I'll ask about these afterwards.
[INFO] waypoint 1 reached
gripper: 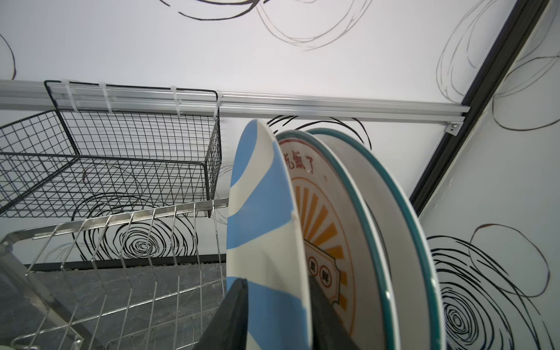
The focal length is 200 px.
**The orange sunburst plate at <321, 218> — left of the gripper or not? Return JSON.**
{"answer": false}

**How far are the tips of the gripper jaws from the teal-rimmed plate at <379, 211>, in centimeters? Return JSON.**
{"answer_cm": 6.5}

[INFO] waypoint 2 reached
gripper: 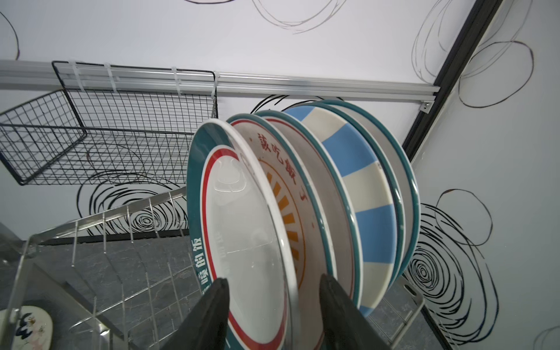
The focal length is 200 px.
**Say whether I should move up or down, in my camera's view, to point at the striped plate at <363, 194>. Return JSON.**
{"answer": "up"}

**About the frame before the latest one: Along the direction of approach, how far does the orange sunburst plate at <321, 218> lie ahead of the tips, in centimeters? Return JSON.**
{"answer_cm": 3.5}

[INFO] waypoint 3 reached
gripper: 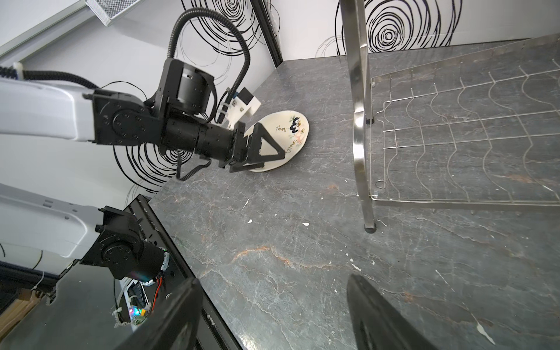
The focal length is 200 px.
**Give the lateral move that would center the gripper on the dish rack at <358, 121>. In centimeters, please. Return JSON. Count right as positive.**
{"right_cm": 9.8}

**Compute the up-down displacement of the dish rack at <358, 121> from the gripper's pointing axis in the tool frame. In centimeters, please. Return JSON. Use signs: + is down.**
{"down_cm": -3.7}

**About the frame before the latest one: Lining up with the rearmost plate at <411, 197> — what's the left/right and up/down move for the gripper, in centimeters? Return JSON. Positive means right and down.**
{"right_cm": 10.3, "down_cm": -0.8}

